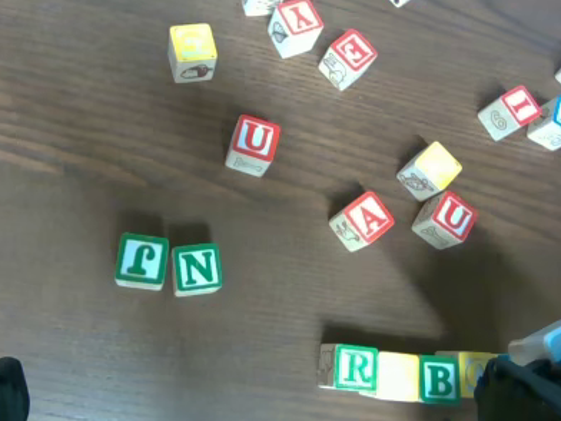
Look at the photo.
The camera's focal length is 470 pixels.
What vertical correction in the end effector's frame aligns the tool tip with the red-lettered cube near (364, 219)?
Down 7.3 cm.
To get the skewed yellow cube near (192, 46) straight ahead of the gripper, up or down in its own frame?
Up.
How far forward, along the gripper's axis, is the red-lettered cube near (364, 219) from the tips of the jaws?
~22.7 cm.
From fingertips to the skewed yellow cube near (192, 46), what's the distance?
~29.5 cm.
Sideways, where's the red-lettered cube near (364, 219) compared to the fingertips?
Right 8.3 cm.
